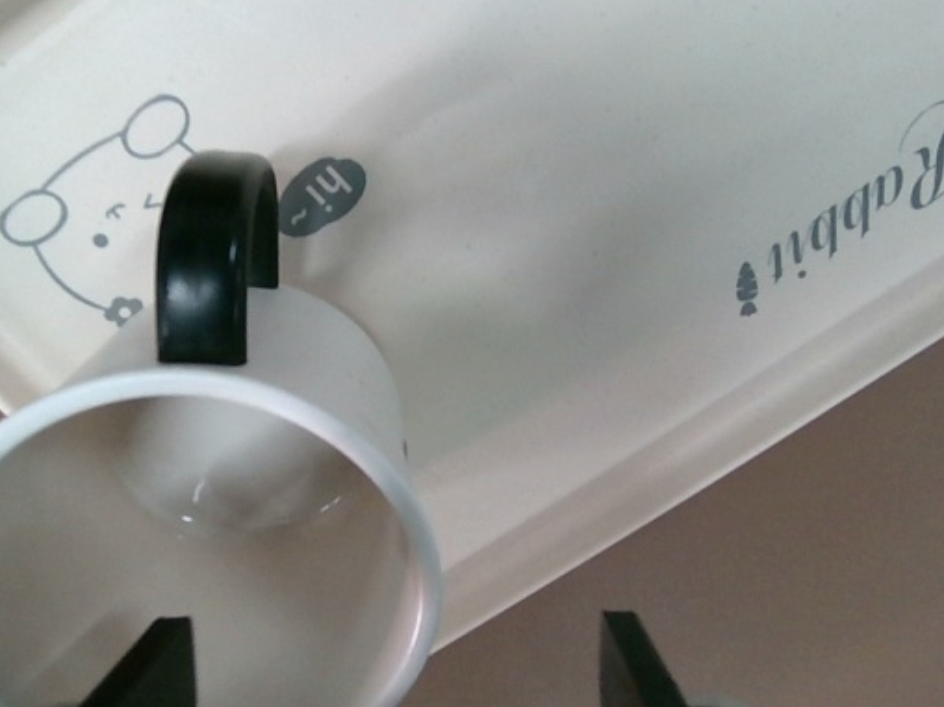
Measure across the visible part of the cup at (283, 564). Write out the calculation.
True size ≈ 8.9 cm
Edge pixels: (58, 391), (420, 670)
Size in pixels = sqrt((420 - 58)^2 + (670 - 391)^2) = 457 px
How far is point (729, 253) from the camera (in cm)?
21.6
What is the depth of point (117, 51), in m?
0.177
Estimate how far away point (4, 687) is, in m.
0.140
